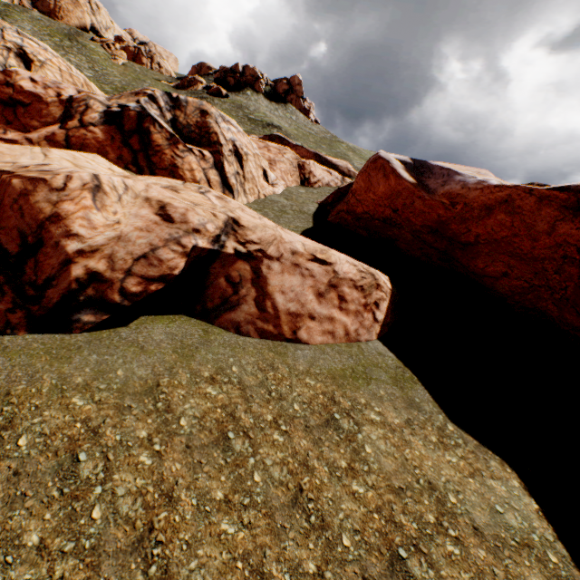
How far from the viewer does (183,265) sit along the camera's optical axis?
955cm

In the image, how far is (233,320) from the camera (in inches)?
400

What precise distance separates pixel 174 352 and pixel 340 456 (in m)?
5.38

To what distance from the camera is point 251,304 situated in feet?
34.1

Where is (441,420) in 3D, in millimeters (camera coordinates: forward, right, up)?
(8898, 4658, -3990)

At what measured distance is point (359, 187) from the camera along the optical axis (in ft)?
64.5

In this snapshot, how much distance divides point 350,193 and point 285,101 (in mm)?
57418

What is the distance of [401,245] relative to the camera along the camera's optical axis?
773 inches

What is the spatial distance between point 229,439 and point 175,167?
16653 mm

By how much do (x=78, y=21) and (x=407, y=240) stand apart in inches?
3319

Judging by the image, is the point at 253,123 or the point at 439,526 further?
the point at 253,123

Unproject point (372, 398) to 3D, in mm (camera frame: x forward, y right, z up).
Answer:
(9031, 2554, -3373)

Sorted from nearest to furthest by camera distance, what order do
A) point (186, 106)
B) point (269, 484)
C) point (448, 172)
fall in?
point (269, 484)
point (448, 172)
point (186, 106)

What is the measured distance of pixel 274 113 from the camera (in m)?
61.8

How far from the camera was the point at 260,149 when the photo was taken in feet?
97.4

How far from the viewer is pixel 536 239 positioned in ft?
45.0

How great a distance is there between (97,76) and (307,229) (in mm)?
50902

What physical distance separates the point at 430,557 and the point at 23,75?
2709 centimetres

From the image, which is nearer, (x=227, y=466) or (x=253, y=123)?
(x=227, y=466)

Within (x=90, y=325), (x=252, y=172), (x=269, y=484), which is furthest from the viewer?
(x=252, y=172)

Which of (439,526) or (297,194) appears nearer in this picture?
(439,526)

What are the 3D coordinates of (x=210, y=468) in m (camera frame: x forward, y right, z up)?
(6.30, -1.72, -3.89)

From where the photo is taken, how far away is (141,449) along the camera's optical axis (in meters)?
6.26
